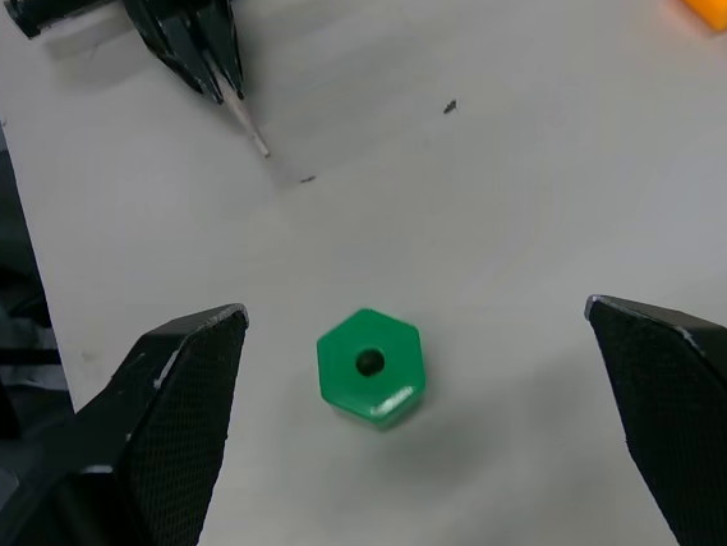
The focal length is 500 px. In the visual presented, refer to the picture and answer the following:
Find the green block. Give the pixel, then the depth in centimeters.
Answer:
(372, 365), 14.8 centimeters

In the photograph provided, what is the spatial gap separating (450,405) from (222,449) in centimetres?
7.9

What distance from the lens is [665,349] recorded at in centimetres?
7.4

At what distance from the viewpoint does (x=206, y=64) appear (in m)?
0.209

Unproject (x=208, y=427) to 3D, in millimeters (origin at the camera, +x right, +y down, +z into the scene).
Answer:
(-25, 25, 81)

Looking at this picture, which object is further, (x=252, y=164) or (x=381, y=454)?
(x=252, y=164)

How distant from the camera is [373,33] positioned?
0.752ft

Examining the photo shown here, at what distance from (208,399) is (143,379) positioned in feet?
0.054

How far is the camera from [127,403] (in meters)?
0.062

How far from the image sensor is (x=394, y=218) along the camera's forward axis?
0.190 metres

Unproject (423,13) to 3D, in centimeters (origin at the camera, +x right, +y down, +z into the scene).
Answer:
(2.8, -12.1, 23.2)

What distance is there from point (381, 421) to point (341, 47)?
168 mm

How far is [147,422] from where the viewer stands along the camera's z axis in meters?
0.061

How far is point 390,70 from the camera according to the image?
22.0 cm

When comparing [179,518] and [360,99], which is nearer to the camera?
[179,518]

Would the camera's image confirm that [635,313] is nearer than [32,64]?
Yes

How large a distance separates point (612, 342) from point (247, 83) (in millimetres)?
188

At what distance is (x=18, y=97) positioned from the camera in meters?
0.240
